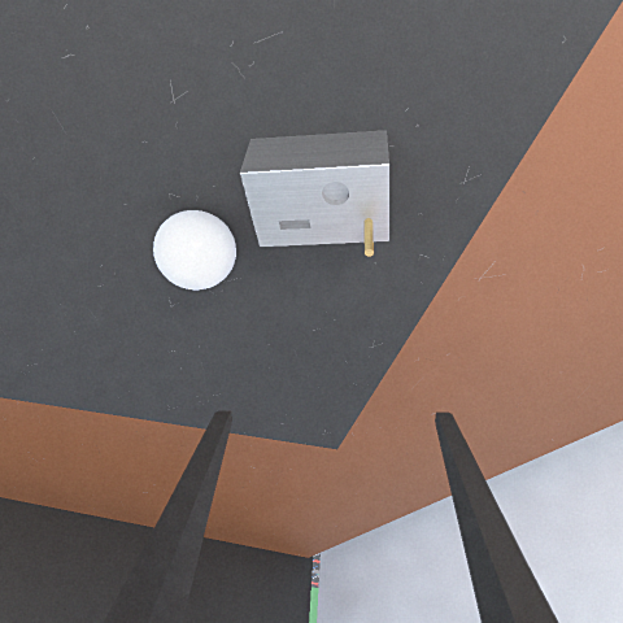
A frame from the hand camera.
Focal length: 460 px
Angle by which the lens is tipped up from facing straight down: 48 degrees
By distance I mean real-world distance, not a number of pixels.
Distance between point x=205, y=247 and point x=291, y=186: 76mm
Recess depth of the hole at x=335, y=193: 5mm
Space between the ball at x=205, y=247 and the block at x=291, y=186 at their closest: 24mm
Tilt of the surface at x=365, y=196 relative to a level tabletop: 0 degrees
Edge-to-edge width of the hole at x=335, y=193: 17mm
